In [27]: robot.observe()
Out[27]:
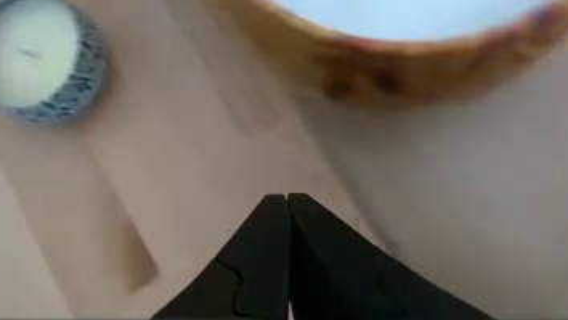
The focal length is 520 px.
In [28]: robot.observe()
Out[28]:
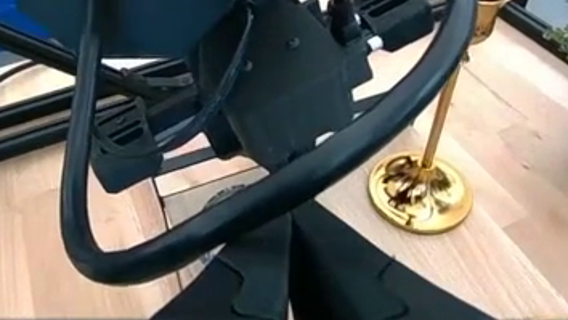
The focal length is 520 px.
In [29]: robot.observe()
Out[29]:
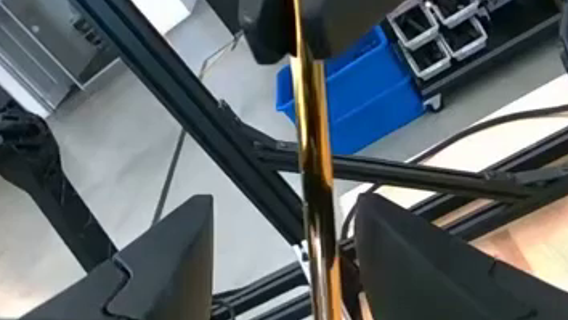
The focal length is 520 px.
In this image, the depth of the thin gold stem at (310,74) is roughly 0.10 m.
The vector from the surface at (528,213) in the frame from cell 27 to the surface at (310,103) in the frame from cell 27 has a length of 0.11 m.
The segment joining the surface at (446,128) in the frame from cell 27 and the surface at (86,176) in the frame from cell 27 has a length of 0.17 m.
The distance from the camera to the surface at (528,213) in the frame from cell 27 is 0.24 m.
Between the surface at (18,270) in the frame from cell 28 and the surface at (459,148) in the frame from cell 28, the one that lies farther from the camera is the surface at (459,148) in the frame from cell 28.
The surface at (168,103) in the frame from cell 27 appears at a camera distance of 0.25 m.
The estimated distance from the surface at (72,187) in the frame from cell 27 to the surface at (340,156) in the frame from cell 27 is 0.13 m.
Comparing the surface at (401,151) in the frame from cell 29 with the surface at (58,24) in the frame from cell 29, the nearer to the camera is the surface at (401,151) in the frame from cell 29.
